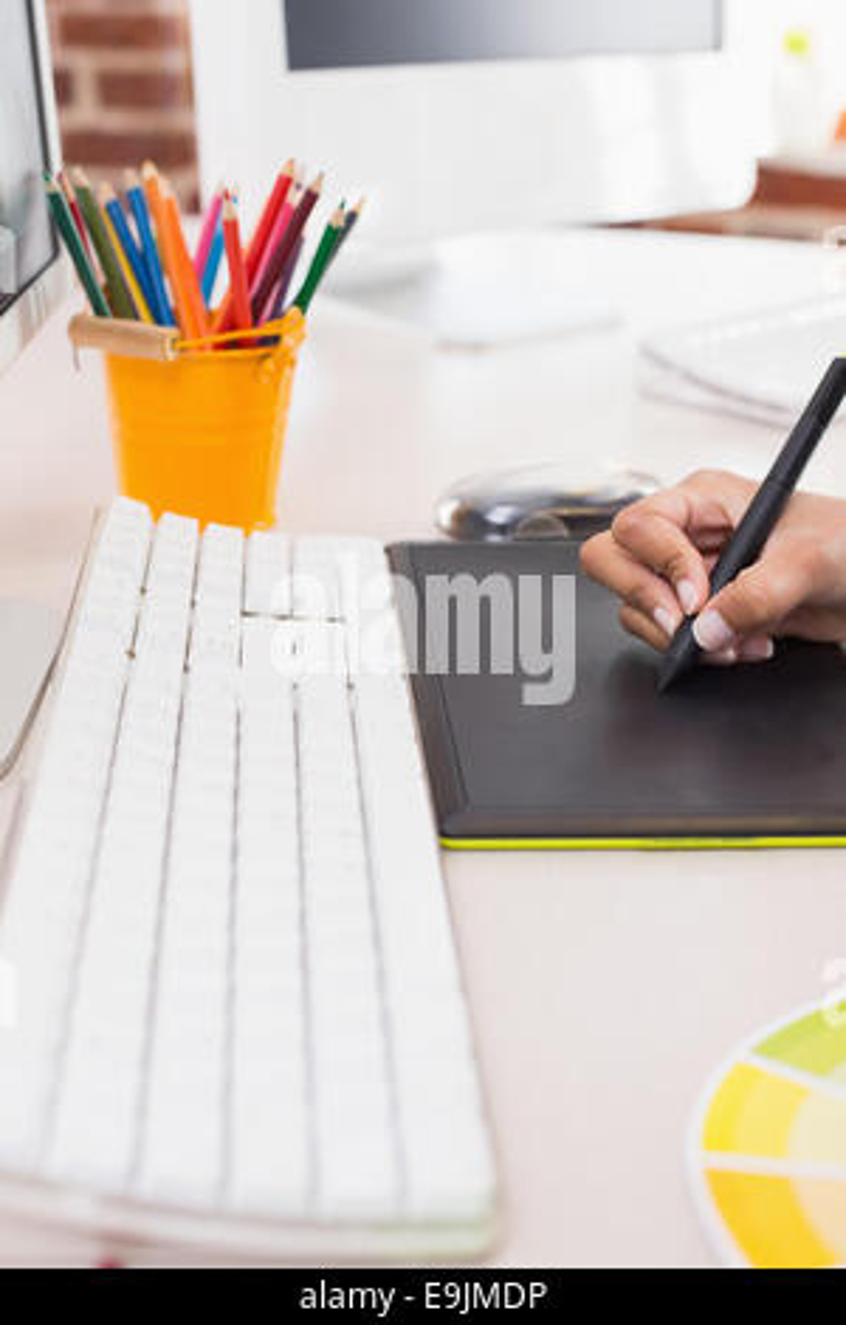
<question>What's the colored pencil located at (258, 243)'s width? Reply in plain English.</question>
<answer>The physical width of the colored pencil located at (258, 243) comes out to 0.3 inches.</answer>
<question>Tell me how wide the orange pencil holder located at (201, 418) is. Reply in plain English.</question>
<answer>The physical width of the orange pencil holder located at (201, 418) comes out to 4.1 inches.</answer>
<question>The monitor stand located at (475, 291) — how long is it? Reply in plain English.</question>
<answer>Measured along its longest side, the monitor stand located at (475, 291) is about 7.1 inches.</answer>
